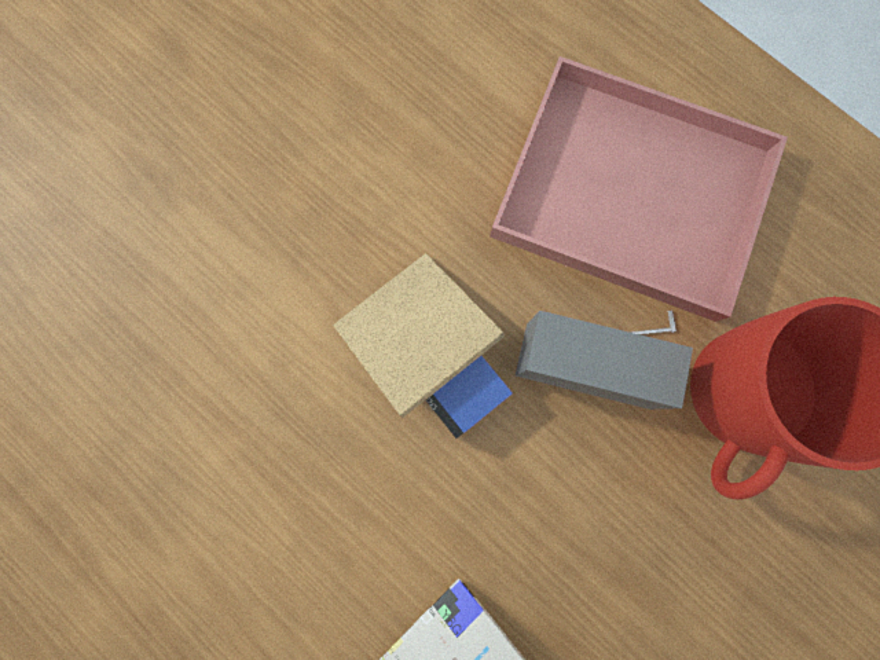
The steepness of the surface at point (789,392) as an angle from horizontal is 0 deg.
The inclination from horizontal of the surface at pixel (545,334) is 0 deg.
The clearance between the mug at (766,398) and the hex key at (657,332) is 2 cm.
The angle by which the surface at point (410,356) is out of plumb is 66 deg.
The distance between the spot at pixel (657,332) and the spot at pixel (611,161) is 14 cm.
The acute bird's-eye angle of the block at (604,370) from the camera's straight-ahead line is 77 deg.
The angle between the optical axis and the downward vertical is 9 deg.
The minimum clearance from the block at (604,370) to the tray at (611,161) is 4 cm.
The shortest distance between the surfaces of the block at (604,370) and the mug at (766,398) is 2 cm.
